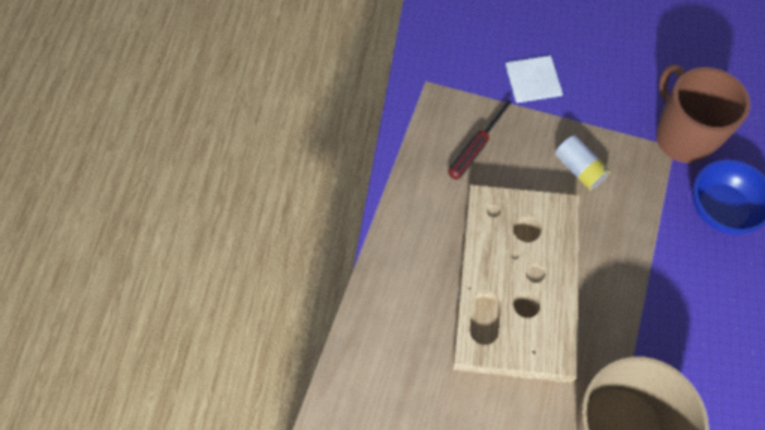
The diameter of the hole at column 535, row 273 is 2.2 centimetres.
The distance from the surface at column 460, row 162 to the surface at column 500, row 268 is 14.6 centimetres.
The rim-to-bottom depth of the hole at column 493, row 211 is 0.5 centimetres.
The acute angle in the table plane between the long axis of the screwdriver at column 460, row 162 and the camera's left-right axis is 54°.
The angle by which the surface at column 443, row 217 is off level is 0°.
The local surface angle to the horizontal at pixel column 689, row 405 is 83°.
